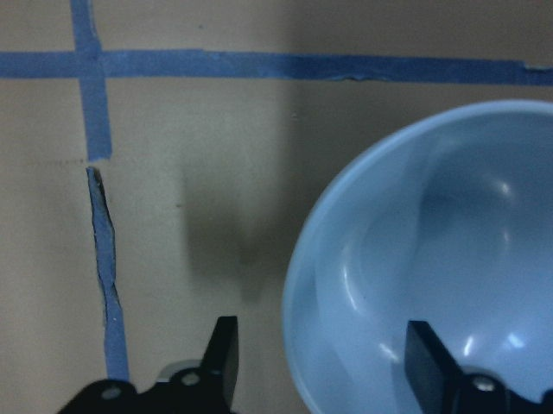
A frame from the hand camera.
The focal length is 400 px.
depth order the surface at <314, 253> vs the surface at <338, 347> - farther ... The surface at <338, 347>
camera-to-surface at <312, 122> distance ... 0.172 metres
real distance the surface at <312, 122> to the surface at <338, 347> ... 0.095 metres
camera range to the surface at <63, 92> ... 0.163 metres
